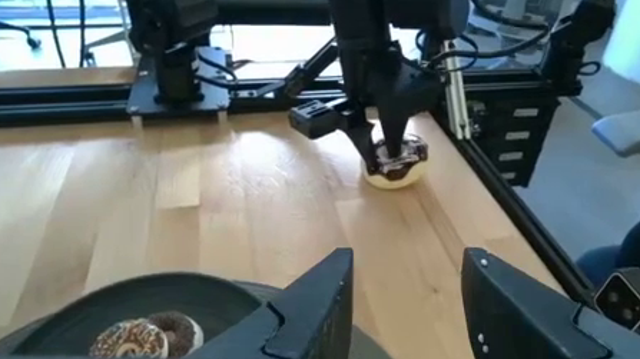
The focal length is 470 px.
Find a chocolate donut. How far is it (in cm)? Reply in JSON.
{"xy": [133, 338], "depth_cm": 30.8}
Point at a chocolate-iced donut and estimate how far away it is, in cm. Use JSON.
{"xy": [182, 331], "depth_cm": 34.0}
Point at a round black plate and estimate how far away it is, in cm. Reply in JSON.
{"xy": [198, 295], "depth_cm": 37.5}
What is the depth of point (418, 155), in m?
0.542
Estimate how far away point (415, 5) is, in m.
0.421
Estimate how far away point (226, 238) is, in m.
0.457
